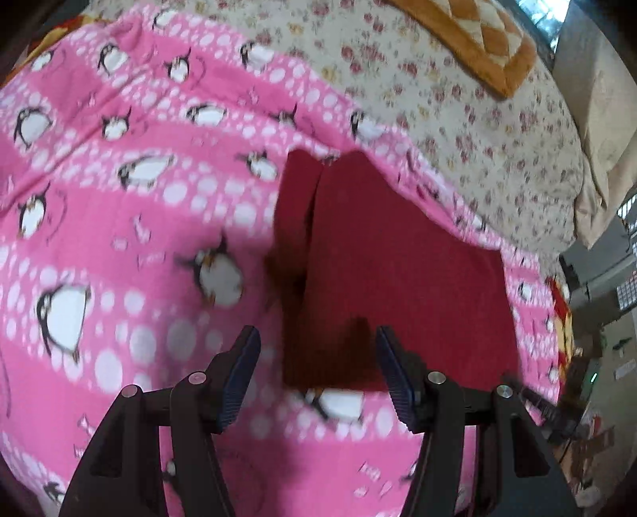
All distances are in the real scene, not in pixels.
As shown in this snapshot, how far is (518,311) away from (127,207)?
68.9cm

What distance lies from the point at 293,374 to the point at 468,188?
45.5cm

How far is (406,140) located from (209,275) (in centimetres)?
32.5

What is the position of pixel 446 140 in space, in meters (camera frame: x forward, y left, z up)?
(0.356, -0.231, 0.227)

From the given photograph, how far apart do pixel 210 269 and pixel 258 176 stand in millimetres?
118

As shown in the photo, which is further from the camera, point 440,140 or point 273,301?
point 440,140

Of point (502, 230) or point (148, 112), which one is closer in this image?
point (148, 112)

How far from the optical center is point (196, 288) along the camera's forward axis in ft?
0.467

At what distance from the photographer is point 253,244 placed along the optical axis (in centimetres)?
18.2

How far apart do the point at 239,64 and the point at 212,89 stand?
52mm

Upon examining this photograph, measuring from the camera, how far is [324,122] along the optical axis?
29.9cm

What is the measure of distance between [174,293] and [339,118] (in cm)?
29.9

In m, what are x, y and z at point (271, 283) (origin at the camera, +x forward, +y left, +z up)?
(0.172, 0.034, -0.012)

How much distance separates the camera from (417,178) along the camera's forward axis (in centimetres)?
36.2

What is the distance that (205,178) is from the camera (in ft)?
0.620

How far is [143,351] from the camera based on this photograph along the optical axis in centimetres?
10.7

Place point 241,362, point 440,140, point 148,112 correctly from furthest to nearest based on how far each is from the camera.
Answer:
point 440,140 > point 148,112 > point 241,362

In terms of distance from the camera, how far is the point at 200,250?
0.514 ft

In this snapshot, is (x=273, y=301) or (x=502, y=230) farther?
(x=502, y=230)

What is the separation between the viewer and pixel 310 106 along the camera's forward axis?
284 mm

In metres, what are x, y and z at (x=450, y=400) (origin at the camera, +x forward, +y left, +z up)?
(0.061, -0.042, -0.042)

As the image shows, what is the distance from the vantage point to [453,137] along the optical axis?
35.8cm

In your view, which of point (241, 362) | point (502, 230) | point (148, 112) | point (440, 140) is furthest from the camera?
point (502, 230)
